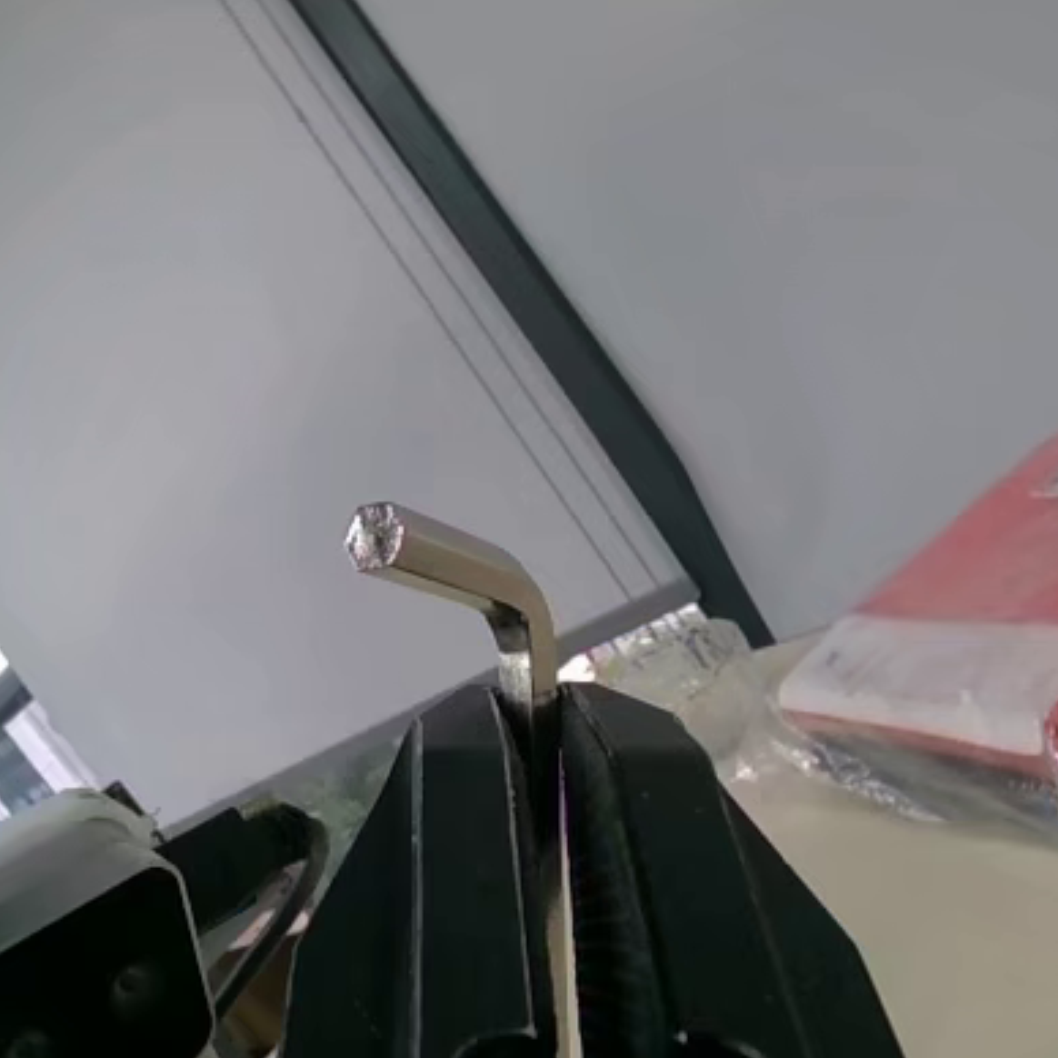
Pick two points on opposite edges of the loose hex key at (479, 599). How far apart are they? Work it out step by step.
True span ~ 2.2 cm
Opposite edges: (364, 505), (558, 664)
Apparent span = sqrt((558 - 364)**2 + (664 - 505)**2) = 251 px
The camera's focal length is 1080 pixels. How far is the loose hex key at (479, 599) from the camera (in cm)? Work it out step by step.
Depth = focal length * true span / apparent span = 1080 * 2.2 / 251 = 9.5 cm
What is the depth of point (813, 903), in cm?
6.8
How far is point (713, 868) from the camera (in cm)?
6.8
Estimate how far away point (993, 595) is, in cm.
44.4
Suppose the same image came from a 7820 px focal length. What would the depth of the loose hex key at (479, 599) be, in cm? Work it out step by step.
Depth = focal length * true span / apparent span = 7820 * 2.2 / 251 = 68.5 cm
